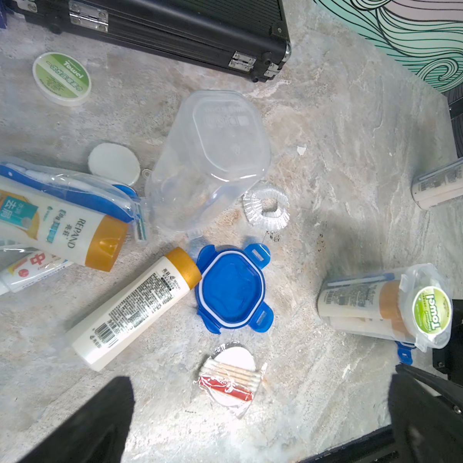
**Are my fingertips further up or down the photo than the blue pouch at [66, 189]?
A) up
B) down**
B

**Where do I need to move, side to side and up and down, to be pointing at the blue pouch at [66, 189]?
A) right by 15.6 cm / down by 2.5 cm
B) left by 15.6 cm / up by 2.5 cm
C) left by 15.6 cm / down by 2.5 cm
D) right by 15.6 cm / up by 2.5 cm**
B

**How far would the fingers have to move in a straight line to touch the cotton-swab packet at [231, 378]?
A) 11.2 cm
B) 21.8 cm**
B

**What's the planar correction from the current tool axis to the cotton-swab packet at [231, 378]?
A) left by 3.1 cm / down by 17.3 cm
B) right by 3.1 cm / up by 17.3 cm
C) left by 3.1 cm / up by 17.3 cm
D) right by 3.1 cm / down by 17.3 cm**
A

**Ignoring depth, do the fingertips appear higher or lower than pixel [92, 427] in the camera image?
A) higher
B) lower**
A

